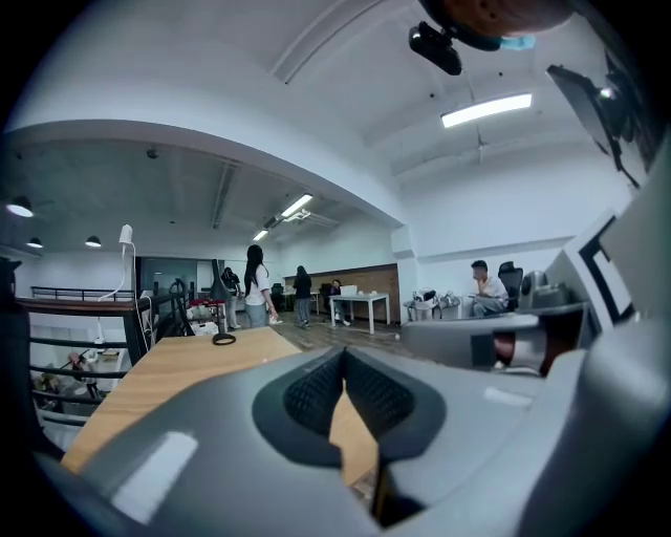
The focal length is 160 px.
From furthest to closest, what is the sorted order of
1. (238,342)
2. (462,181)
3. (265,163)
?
(462,181)
(265,163)
(238,342)

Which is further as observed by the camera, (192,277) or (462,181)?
(192,277)

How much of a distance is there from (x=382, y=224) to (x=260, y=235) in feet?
12.50

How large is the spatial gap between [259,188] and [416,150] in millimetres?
3384

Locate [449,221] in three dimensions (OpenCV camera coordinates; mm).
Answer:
(2021, -853, 2481)

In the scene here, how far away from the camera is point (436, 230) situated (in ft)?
8.65

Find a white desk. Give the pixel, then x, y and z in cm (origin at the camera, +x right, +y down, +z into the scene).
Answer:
(368,297), at (58.9, 56.1, 301.4)

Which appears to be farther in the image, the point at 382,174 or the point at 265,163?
the point at 382,174

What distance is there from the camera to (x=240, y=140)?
0.88 metres

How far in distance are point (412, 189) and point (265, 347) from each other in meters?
3.54

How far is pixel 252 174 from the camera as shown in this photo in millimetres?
2729

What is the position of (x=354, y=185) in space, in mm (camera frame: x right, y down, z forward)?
(207, -1038, 1826)

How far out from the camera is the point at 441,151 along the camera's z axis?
2.14 meters

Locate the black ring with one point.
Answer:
(222, 339)

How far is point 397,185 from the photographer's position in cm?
289.8

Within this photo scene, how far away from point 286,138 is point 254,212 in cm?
373.3

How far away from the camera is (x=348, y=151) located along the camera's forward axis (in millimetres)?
1826

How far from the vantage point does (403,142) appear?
214.2 cm

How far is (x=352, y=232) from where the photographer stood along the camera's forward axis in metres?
4.03
